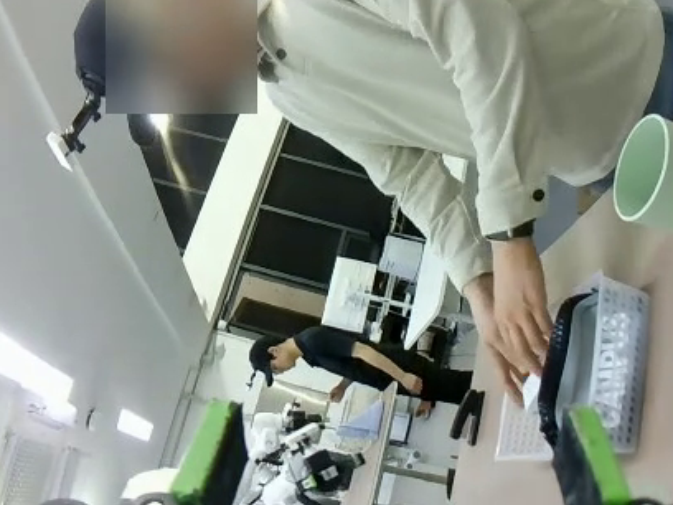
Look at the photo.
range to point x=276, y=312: 598.4 cm
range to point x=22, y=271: 238.9 cm
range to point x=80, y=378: 315.5 cm
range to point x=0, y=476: 238.4 cm
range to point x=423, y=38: 72.8 cm
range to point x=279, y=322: 598.9 cm
